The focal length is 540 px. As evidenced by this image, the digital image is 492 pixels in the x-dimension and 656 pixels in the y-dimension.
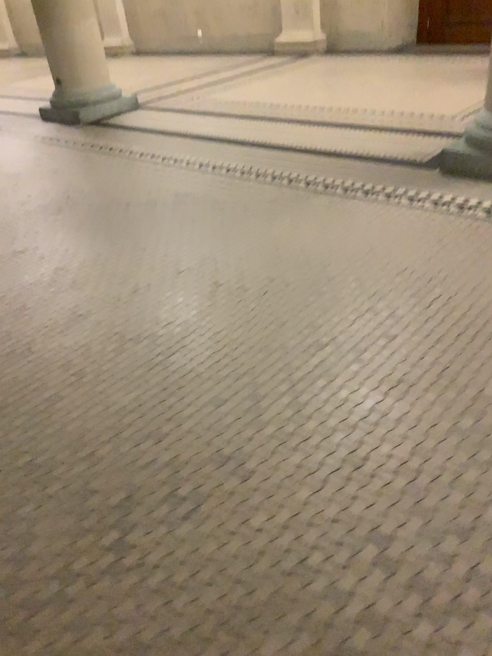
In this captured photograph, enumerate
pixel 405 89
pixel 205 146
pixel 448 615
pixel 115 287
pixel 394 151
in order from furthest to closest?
pixel 405 89, pixel 205 146, pixel 394 151, pixel 115 287, pixel 448 615

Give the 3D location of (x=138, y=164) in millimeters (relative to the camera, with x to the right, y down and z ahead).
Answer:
(-718, -1058, 3674)

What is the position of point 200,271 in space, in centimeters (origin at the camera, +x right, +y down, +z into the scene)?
(-18, -20, 224)

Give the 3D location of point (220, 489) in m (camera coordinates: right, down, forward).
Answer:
(-0.06, 0.40, 1.29)

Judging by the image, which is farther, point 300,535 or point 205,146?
point 205,146

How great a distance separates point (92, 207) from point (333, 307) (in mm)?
1744

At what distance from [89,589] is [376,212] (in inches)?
78.7

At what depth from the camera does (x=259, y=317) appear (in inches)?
74.5

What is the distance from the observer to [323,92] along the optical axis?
490cm

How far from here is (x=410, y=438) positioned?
1.35 m

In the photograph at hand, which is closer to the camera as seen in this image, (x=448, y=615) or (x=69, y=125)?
(x=448, y=615)

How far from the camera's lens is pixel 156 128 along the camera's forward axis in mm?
4434

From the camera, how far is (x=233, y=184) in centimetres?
312

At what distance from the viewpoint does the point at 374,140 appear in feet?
11.4

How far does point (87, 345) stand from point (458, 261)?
140cm

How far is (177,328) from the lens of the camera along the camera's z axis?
6.22 ft

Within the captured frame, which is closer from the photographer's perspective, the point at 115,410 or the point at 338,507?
the point at 338,507

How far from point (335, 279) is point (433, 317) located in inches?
16.4

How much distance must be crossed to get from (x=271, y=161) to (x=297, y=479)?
8.04ft

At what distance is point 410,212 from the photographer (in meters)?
2.50

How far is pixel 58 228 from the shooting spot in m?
2.85

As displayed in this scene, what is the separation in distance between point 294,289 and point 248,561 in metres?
1.10

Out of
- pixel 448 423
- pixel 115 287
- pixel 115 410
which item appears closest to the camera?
pixel 448 423
